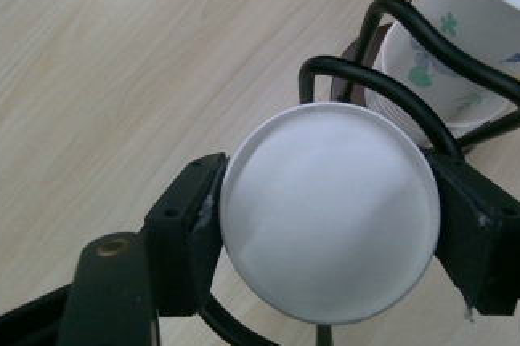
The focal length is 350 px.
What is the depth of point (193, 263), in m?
0.071
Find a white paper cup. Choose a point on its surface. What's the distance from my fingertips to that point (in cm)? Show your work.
Where the fingertips would meet: pixel (320, 178), depth ≈ 11.4 cm
White paper cup: pixel (329, 199), depth ≈ 8.3 cm
Forward = object depth − fingertip depth = 8.3 − 11.4 = -3.1 cm
Right of the fingertips ≈ 0.0 cm
Down from the fingertips ≈ 0.3 cm
Straight-line distance = √(forward² + right² + down²) = √((-3.1)² + 0.0² + 0.3²) = 3.1 cm
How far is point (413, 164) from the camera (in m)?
0.084
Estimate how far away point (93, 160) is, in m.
0.243
